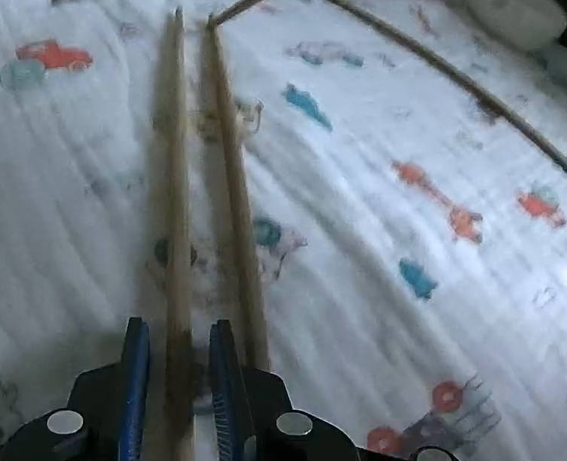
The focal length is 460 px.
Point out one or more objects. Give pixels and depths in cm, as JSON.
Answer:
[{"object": "chopstick", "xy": [176, 213], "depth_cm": 15.2}]

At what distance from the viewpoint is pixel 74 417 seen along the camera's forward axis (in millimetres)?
73

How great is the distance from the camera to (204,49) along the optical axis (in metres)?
0.23

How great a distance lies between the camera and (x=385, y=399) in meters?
0.14

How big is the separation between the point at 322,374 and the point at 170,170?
8.9 centimetres

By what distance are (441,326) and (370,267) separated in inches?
1.38

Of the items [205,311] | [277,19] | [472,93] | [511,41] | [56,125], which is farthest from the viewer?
[511,41]

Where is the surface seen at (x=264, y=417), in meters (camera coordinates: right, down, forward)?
(-0.002, 0.036, 0.084)

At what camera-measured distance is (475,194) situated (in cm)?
22.4

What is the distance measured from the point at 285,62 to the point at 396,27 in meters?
0.15

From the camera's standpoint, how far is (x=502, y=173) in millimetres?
248

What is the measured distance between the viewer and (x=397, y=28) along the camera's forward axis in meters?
0.33

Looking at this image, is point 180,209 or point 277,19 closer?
point 180,209

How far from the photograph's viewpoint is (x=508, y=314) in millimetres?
179

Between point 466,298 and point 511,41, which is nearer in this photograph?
point 466,298

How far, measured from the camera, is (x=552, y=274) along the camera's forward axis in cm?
20.8

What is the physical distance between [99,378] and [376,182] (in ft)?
0.47

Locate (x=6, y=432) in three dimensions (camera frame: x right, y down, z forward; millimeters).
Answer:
(-67, 52, 93)
